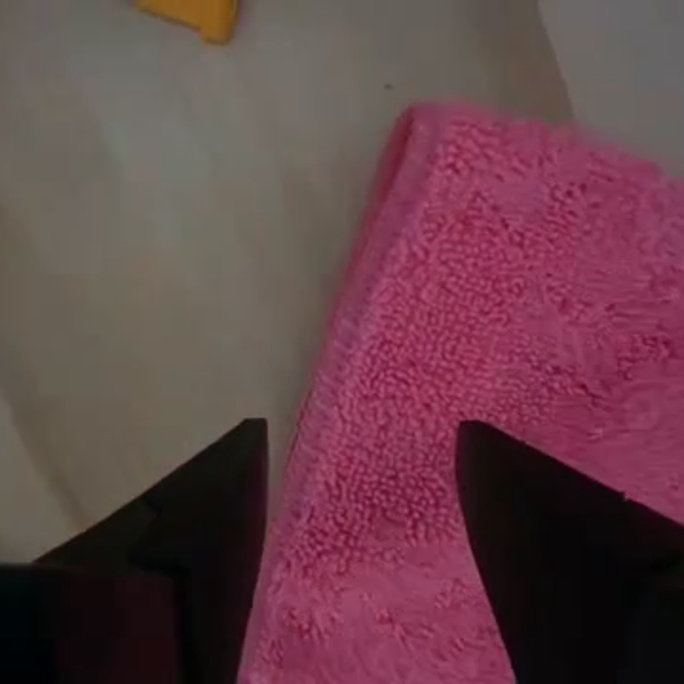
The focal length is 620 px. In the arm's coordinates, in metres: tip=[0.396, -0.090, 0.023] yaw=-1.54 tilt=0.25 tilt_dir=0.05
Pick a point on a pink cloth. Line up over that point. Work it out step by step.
Pink cloth: at (599, 342)
Spot straight below the gripper: (367, 431)
Offset right in the picture ≈ 0.049 m
Offset up in the picture ≈ 0.019 m
Picture right, in the arm's axes = (cos(yaw), sin(yaw)) = (cos(-1.54), sin(-1.54)) = (0.031, -1.000)
Picture up, in the arm's axes = (-sin(yaw), cos(yaw)) = (1.000, 0.031)
Move = offset right · picture right + offset up · picture up = 0.049 · (0.031, -1.000) + 0.019 · (1.000, 0.031) = (0.021, -0.048) m
Target = tip + move = (0.396, -0.090) + (0.021, -0.048) = (0.417, -0.138) m
Distance to move = √(0.021² + (-0.048)²) = 0.052 m
Lined up already (within 0.02 m)? 0.052 ≥ 0.02, so no
